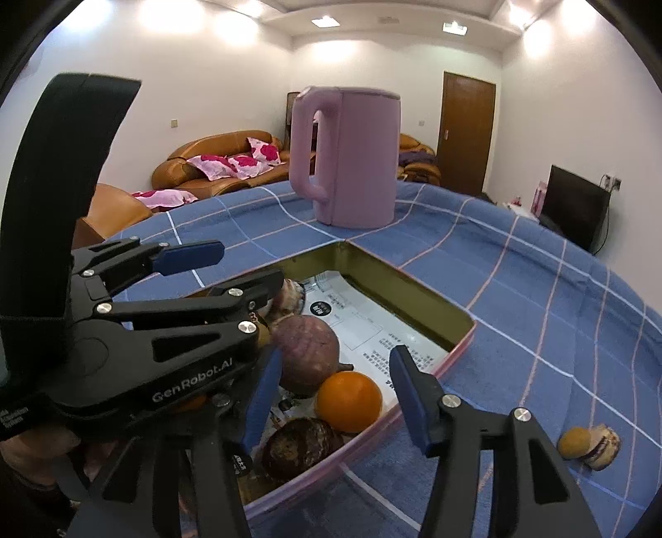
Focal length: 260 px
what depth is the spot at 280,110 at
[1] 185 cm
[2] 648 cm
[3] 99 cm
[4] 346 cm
[4]
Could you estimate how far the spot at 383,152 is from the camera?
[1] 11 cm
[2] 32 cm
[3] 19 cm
[2]
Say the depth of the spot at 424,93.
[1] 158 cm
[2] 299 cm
[2]
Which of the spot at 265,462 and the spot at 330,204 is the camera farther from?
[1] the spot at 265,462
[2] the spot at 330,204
[2]
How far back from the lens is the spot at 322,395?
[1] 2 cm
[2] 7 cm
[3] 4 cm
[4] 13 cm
[4]
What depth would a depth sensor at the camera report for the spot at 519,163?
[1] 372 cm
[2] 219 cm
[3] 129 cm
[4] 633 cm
[2]
